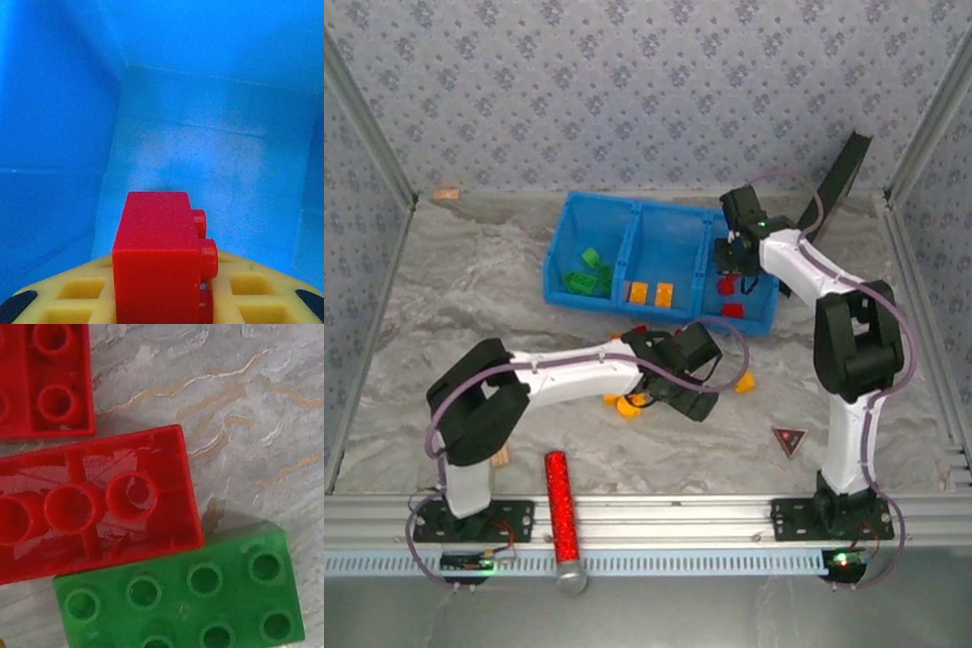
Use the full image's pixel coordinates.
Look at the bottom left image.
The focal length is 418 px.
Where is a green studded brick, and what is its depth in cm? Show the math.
Pixel: (178, 604)
Edges: (63, 628), (295, 578)
Apparent span = √((295 − 63)² + (628 − 578)²) = 237 px
True span ≈ 6.3 cm
Distance = focal length × true span ÷ apparent span = 418 × 6.3 ÷ 237 = 11.1 cm
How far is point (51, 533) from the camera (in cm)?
11.4
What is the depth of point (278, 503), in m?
0.129
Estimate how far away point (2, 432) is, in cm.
10.5
